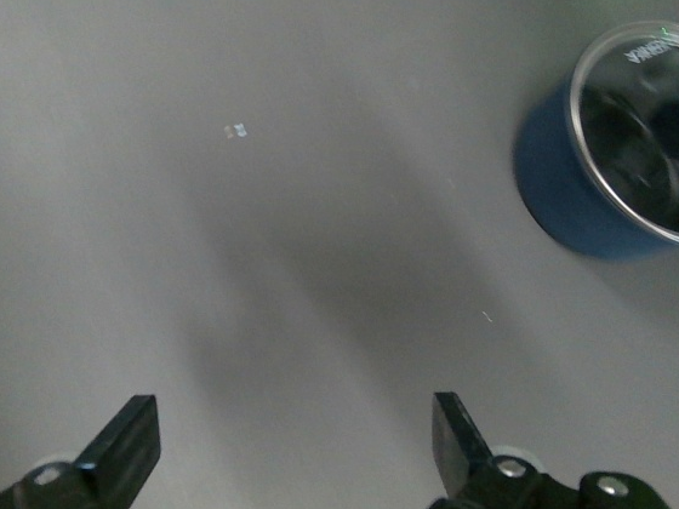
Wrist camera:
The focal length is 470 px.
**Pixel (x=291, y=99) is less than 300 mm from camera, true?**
no

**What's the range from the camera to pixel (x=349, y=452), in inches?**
12.9 in

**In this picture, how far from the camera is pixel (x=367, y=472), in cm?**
32.8 cm

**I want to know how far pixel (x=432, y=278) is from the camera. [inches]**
14.4 in

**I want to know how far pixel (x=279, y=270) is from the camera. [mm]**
346 mm

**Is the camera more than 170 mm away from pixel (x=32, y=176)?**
yes

